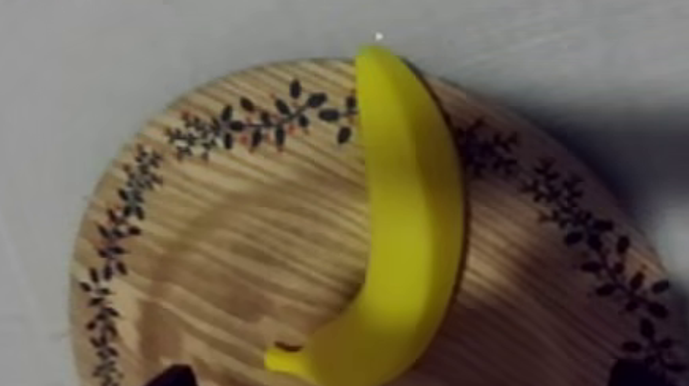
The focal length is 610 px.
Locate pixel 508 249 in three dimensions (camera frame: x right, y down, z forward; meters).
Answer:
(0.063, 0.022, 0.232)

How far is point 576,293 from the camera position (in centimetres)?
22.3

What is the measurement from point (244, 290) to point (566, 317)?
0.477 feet

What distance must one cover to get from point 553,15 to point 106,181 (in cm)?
22.1

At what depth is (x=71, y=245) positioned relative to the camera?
0.333 meters

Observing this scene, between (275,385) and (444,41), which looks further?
(275,385)

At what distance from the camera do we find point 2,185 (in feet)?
1.131

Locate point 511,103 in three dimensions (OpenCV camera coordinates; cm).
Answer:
(6.4, -3.5, 22.8)

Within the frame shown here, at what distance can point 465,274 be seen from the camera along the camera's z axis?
0.243 m

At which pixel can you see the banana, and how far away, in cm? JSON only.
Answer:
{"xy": [405, 220], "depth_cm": 22.0}

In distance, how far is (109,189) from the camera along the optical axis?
0.292 meters

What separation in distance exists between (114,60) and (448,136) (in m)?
0.178

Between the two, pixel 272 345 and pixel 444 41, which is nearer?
pixel 444 41

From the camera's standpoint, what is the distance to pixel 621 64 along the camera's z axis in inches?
8.25

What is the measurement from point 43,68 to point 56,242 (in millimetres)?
102

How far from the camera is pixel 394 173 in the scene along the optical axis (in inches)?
8.60

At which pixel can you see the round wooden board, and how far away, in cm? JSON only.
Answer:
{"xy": [225, 317], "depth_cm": 29.0}

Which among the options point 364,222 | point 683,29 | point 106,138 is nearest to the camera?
point 683,29

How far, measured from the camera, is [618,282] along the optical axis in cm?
21.4
